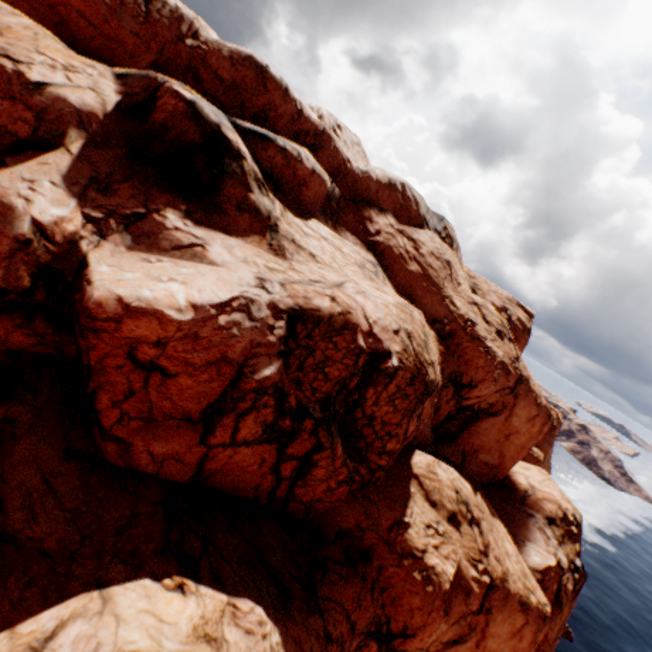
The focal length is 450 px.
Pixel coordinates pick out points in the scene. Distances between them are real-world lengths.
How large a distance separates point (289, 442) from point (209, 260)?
792 cm

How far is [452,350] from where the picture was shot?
31.0 metres

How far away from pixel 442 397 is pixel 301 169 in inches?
677

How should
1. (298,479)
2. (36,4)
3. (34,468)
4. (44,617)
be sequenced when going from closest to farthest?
(44,617)
(34,468)
(298,479)
(36,4)

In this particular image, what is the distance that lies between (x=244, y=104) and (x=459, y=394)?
914 inches

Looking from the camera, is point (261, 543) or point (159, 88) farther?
point (159, 88)

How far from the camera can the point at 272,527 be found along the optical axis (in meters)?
17.8

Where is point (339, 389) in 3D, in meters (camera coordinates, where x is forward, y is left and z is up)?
(17.66, -0.49, -2.42)

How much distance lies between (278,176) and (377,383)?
13.4 metres

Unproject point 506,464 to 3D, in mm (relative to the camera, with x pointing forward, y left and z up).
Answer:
(37653, -14533, -11114)

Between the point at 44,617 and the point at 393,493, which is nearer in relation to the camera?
the point at 44,617

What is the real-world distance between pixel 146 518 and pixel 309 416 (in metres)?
6.35

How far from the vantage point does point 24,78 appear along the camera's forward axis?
674 inches

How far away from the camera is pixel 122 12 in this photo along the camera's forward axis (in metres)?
24.0

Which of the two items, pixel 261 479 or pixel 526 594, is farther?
pixel 526 594

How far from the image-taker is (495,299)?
41585 millimetres

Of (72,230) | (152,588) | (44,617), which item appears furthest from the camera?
(72,230)

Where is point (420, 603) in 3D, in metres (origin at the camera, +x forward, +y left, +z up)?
(19.46, -3.90, -11.55)

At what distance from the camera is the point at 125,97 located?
20967mm

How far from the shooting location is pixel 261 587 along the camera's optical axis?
14241mm

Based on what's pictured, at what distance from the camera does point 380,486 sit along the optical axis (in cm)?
2143

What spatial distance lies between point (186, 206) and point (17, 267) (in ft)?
24.8

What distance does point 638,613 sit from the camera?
6778 centimetres
